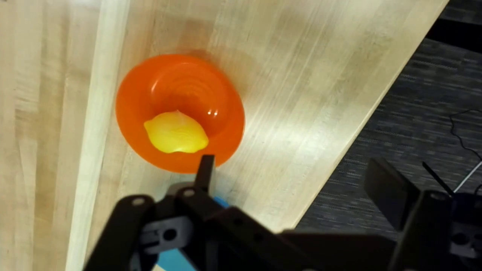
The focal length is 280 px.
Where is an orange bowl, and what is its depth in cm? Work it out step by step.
Position in the image: (174, 83)
Opposite edges: (116, 114), (244, 114)
Apparent size = 244 - 116 = 128 px
Real size: about 12.3 cm
Depth = focal length * real size / apparent size = 280 * 12.3 / 128 = 26.9 cm
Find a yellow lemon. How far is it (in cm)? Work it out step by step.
Position in the image: (176, 134)
Opposite edges: (152, 144), (198, 123)
Apparent size = sqrt((198 - 152)^2 + (144 - 123)^2) = 51 px
Real size: about 5.0 cm
Depth = focal length * real size / apparent size = 280 * 5.0 / 51 = 27.5 cm
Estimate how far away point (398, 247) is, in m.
0.077
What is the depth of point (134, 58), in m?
0.283
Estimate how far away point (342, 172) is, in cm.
158.1
